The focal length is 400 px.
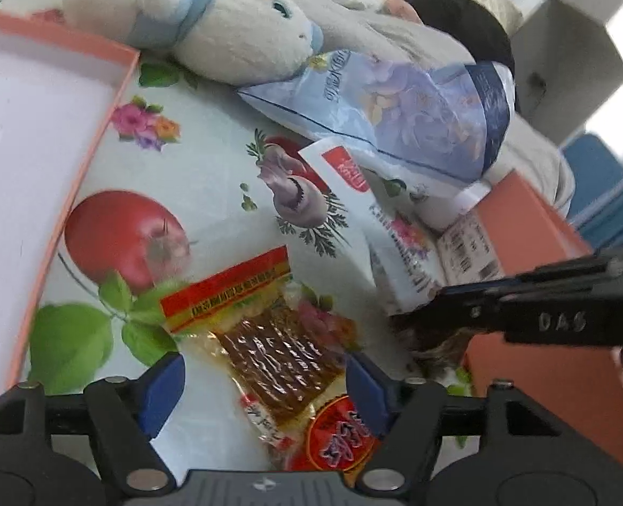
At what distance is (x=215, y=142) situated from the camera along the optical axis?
0.29 metres

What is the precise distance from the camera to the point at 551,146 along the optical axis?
86.9cm

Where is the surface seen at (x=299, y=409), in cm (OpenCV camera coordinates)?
(-0.5, 7.7, 18.8)

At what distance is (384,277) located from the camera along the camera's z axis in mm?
188

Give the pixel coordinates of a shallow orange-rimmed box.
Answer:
(92, 143)

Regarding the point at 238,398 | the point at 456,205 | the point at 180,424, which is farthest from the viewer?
the point at 456,205

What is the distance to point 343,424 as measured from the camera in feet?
0.65

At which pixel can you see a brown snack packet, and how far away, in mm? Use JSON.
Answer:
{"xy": [267, 355], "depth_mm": 197}

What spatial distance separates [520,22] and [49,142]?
2.26 m

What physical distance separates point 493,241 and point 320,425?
23.5 cm

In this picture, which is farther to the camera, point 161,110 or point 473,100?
point 473,100

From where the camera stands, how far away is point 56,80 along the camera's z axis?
0.721ft

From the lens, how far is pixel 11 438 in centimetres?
5.4

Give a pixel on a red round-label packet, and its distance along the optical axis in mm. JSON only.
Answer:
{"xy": [337, 440], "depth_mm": 188}

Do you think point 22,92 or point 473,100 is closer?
point 22,92

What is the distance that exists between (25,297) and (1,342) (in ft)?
0.08

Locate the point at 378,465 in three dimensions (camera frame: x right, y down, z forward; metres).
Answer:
(0.013, 0.038, 0.064)

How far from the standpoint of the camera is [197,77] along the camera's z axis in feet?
1.08

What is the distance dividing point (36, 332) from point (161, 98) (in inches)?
8.46

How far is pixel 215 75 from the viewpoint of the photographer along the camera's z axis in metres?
0.31
